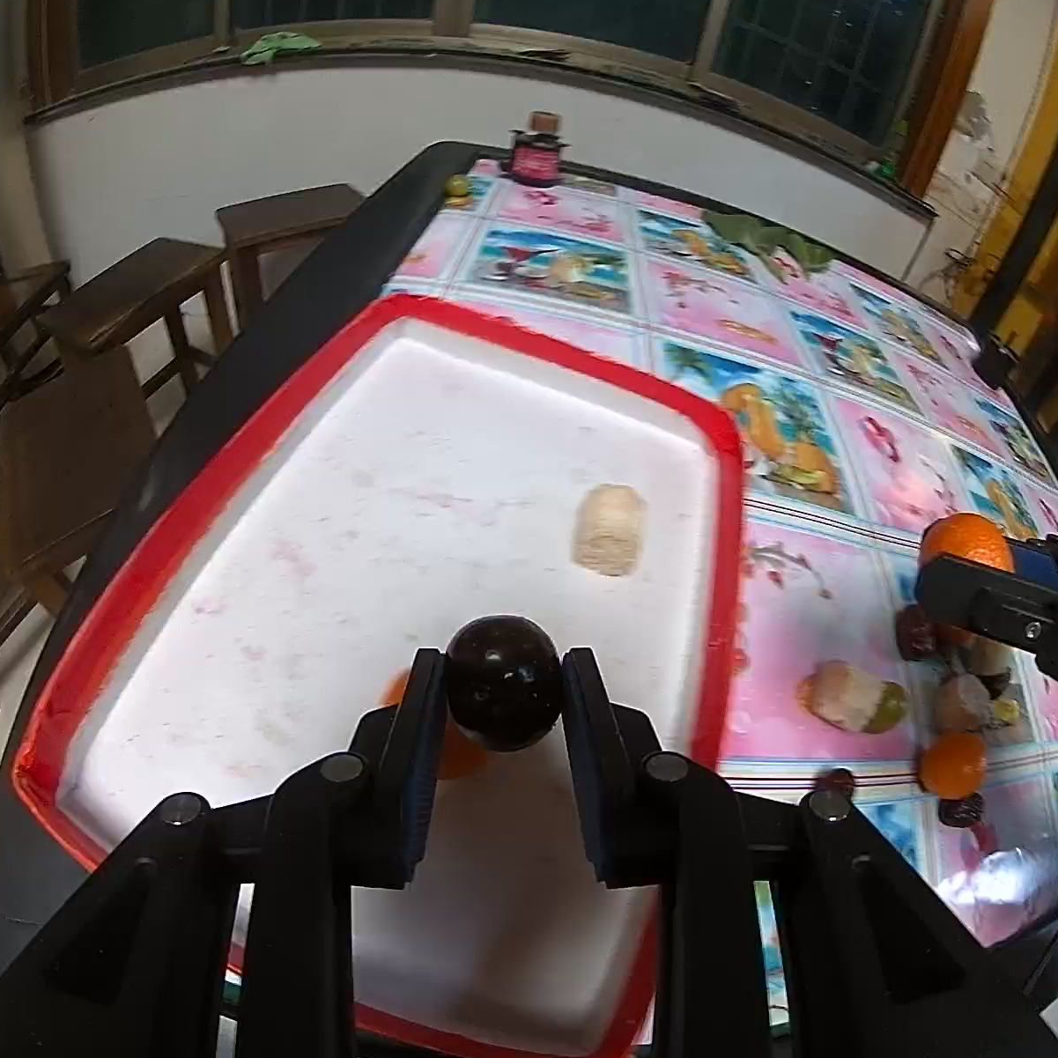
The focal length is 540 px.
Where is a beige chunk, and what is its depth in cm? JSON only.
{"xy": [610, 514], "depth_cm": 21.3}
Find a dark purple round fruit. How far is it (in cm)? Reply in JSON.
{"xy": [502, 661], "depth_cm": 10.9}
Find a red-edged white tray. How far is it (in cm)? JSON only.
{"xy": [399, 498], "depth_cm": 23.1}
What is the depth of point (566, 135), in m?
1.073
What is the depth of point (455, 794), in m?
0.162
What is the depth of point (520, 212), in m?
0.472
